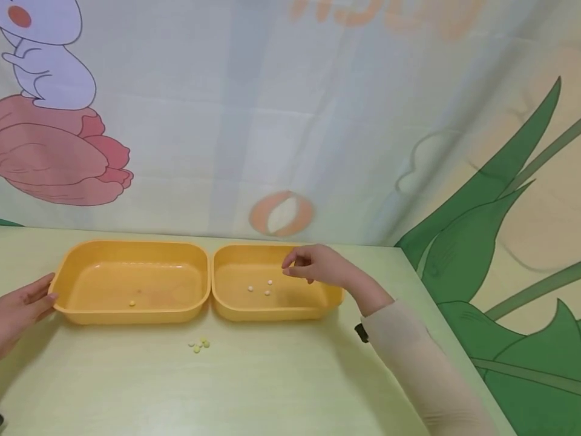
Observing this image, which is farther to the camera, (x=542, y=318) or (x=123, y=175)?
(x=123, y=175)

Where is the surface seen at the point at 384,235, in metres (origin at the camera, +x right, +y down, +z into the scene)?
(0.229, 0.049, 0.795)

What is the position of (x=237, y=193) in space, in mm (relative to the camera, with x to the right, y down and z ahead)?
(-110, -55, 632)

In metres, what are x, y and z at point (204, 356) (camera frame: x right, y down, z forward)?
(-0.137, 0.244, 0.484)

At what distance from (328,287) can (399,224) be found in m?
0.266

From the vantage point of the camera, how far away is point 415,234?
2.535 ft

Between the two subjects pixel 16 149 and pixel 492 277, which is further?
pixel 492 277

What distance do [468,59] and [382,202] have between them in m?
0.313

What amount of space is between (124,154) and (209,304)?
0.331m

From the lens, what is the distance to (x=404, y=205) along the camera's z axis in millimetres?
720

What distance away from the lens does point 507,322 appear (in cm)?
54.2

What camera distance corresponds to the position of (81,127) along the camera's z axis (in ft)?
1.525

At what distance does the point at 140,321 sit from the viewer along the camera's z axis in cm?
49.7

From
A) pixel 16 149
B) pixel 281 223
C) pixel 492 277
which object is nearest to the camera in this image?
pixel 16 149

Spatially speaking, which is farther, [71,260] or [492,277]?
[492,277]

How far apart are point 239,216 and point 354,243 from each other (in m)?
0.302

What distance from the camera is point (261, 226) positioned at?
0.707 meters

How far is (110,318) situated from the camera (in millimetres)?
481

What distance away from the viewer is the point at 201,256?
23.86 inches

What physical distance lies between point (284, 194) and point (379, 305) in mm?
319

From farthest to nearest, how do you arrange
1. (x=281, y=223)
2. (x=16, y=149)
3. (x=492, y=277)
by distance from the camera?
(x=281, y=223) → (x=492, y=277) → (x=16, y=149)

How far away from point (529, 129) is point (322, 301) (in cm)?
45.7

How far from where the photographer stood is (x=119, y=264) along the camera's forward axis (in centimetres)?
54.8
